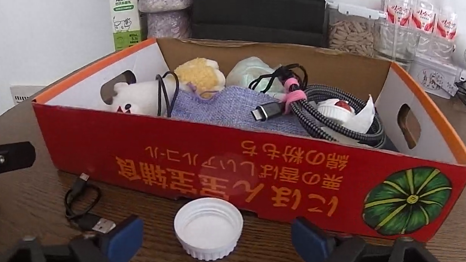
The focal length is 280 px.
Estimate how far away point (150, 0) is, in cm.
51.4
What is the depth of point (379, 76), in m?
0.31
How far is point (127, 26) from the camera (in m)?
0.59
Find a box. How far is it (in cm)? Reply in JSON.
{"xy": [218, 168], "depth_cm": 17.1}
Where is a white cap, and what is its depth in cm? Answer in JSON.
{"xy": [208, 228], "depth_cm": 16.8}
